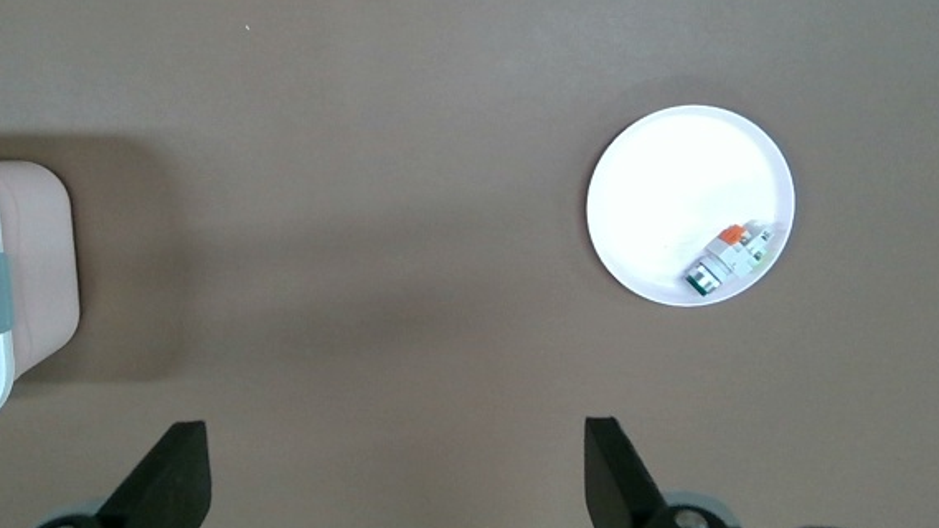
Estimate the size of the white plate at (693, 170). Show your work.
Physical size ≈ 18.4 cm
Edge pixels: (588, 206), (794, 206)
Size in pixels = 794 - 588 = 206 px
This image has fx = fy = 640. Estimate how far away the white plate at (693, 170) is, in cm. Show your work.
Depth = focal length * physical size / size in pixels = 640 * 18.4 / 206 = 57.2 cm
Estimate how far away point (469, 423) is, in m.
0.639
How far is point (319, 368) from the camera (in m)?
0.646
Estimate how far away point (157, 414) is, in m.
0.667
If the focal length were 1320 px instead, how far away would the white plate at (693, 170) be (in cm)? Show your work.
Depth = focal length * physical size / size in pixels = 1320 * 18.4 / 206 = 117.9 cm
